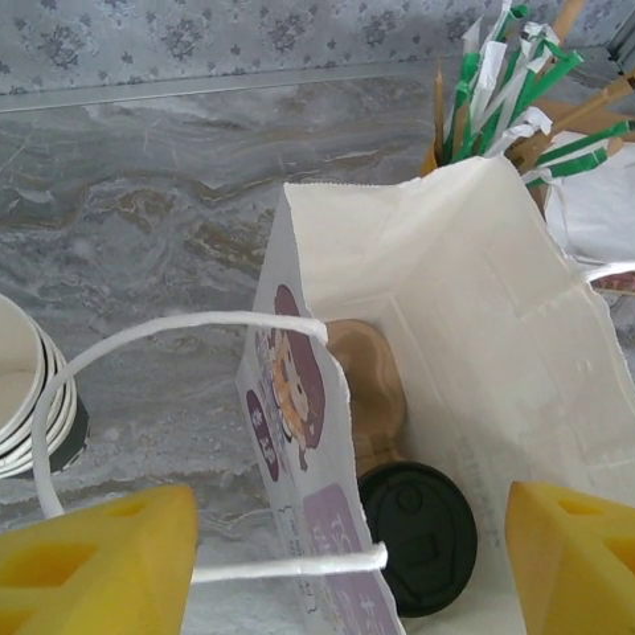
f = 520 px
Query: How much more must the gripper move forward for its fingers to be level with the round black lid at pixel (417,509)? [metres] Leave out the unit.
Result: 0.161
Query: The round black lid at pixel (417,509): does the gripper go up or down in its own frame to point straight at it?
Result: down
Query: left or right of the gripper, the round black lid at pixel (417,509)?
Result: right
